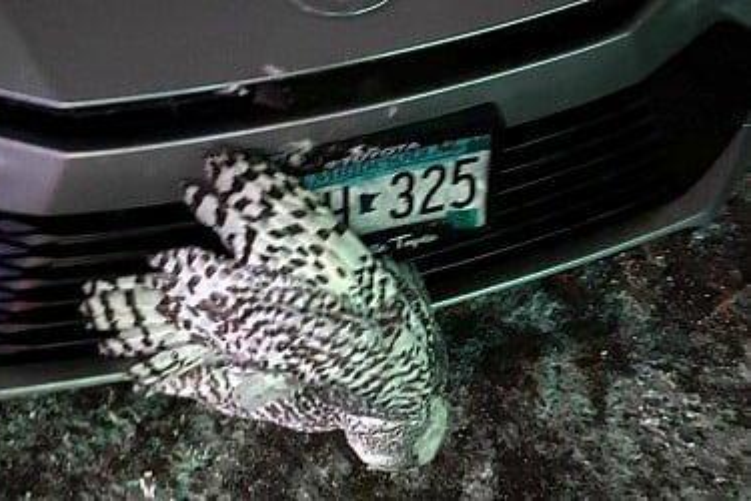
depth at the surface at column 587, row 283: 379.8 centimeters
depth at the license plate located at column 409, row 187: 310.5 centimeters
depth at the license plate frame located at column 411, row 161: 306.3 centimeters
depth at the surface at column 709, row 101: 337.2 centimeters
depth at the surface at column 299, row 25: 295.5 centimeters
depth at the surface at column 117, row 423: 366.0 centimeters
